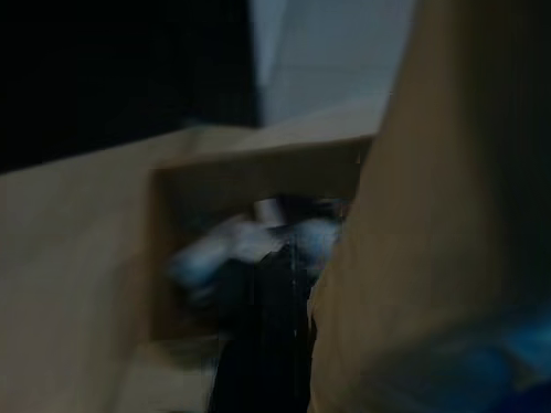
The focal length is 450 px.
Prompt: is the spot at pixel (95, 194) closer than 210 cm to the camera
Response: Yes

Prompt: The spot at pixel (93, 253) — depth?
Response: Approximately 79.9 cm

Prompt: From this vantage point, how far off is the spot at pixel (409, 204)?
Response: Approximately 4.8 cm

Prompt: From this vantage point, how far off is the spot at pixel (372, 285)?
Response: Approximately 5.4 cm

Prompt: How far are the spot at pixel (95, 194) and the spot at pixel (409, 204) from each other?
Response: Approximately 87.4 cm

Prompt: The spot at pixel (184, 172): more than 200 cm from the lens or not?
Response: No

